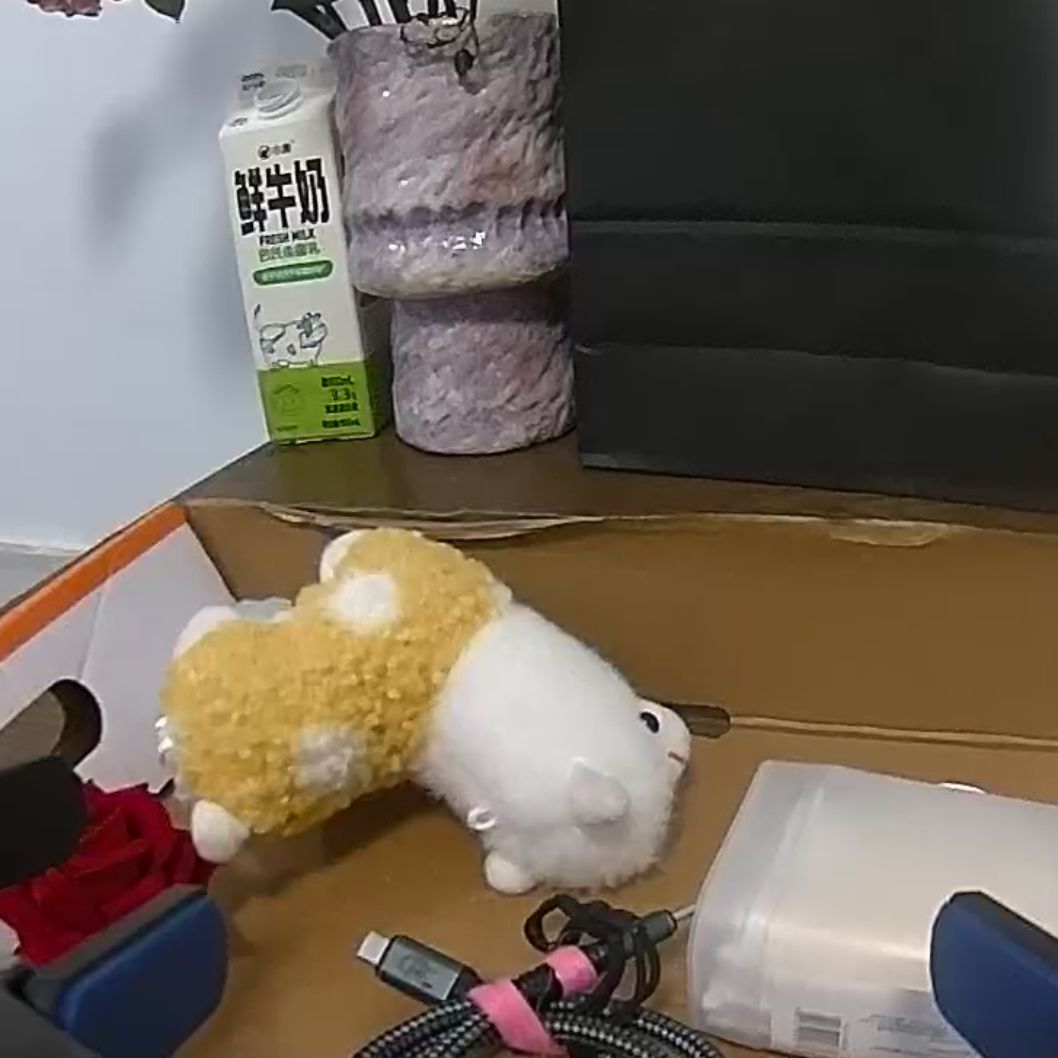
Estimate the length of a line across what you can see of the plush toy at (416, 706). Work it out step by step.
Actual span ≈ 13.8 cm
Edge pixels: (166, 680), (688, 736)
Apparent span = √((688 − 166)² + (736 − 680)²) = 525 px
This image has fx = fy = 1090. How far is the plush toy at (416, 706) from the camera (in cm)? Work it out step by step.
Depth = focal length × actual span / apparent span = 1090 × 13.8 / 525 = 28.7 cm
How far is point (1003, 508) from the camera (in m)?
0.484
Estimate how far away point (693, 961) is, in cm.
21.9
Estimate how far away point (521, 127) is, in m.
0.514
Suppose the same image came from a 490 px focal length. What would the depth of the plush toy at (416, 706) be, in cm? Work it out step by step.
Depth = focal length × actual span / apparent span = 490 × 13.8 / 525 = 12.9 cm
